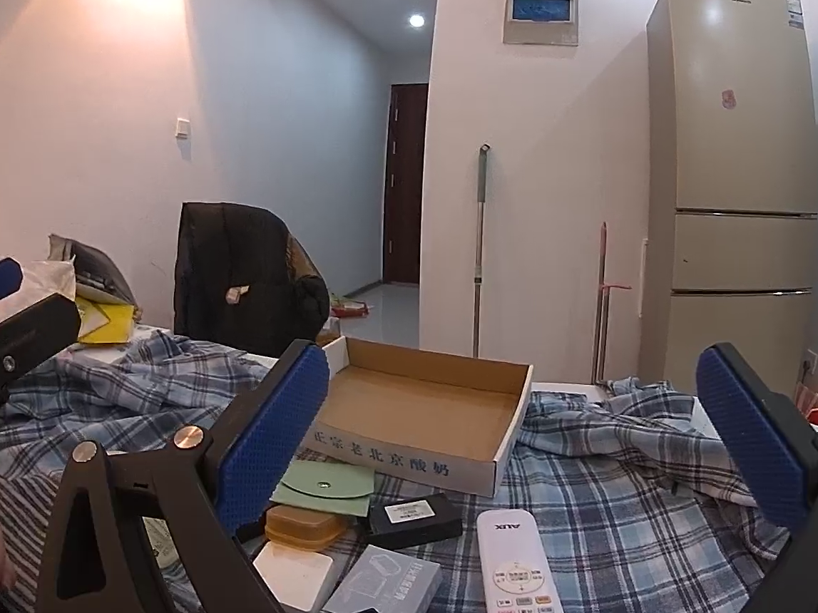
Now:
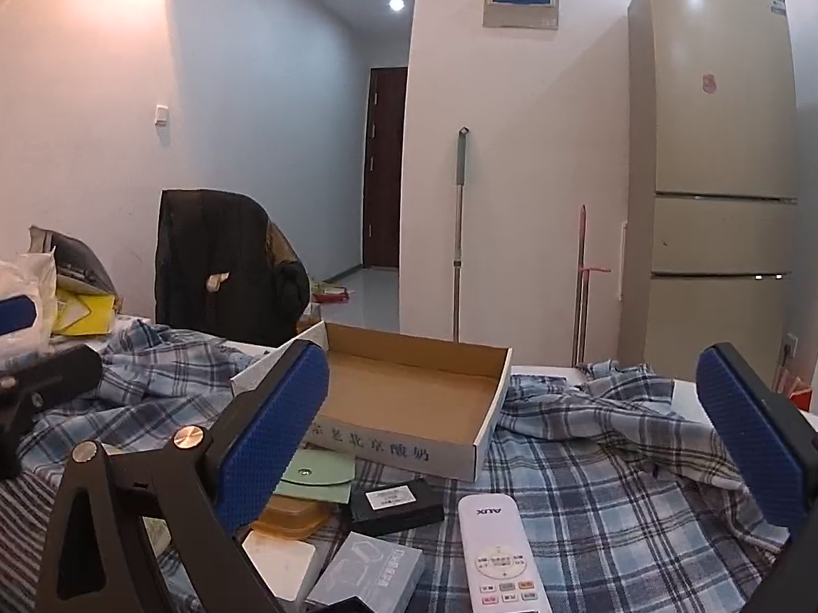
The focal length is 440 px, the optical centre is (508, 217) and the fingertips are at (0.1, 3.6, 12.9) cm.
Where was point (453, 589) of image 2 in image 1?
[469, 602]
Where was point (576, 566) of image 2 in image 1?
[593, 581]
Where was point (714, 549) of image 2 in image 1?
[731, 565]
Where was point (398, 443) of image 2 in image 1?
[417, 458]
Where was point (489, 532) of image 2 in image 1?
[507, 547]
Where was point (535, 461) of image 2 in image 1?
[555, 477]
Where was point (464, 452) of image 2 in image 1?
[484, 467]
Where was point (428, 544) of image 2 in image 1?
[445, 558]
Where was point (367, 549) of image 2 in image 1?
[385, 563]
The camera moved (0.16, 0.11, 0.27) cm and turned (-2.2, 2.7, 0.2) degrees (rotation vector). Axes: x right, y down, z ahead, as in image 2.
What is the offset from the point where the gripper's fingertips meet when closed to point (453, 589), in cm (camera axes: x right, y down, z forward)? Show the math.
Same point in image 1: (469, 602)
Lens distortion: too large to triangulate
Depth by eye ≈ 18.5 cm
Right of the camera ≈ -3.2 cm
Down from the camera ≈ 21.6 cm
From the fingertips = (right, down, depth) − fingertips = (-3.2, 21.6, 18.5) − (0.1, 3.6, 12.9) = (-3.3, 18.0, 5.6) cm
Between the fingers? no
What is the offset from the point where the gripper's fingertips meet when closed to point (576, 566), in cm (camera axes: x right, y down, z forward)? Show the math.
Same point in image 1: (593, 581)
Lens distortion: too large to triangulate
Depth by eye ≈ 20.7 cm
Right of the camera ≈ 4.2 cm
Down from the camera ≈ 21.8 cm
From the fingertips = (right, down, depth) − fingertips = (4.2, 21.8, 20.7) − (0.1, 3.6, 12.9) = (4.1, 18.2, 7.8) cm
Between the fingers? no
